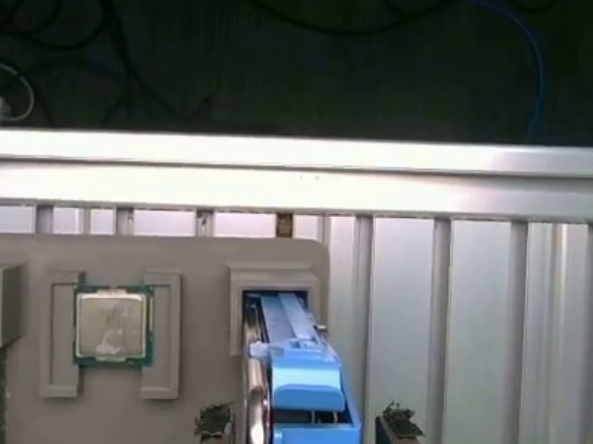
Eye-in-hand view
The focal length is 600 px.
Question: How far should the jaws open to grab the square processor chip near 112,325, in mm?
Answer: 34 mm.

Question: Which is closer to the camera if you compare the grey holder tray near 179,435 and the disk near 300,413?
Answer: The disk.

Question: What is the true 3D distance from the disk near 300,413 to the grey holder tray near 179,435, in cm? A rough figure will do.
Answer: 17 cm.

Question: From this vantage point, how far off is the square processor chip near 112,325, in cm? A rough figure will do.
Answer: 28 cm.

